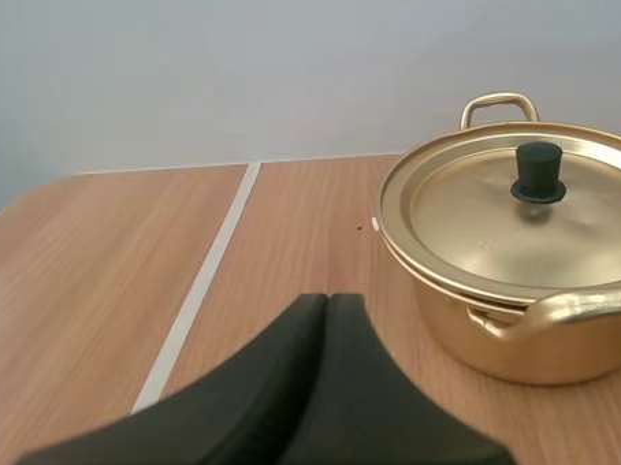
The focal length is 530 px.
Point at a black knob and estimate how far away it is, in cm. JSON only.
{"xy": [539, 157], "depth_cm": 26.4}
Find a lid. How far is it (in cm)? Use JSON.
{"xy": [509, 212], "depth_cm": 26.9}
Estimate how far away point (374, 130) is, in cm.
48.8
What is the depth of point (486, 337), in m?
0.241
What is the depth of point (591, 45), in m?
0.443
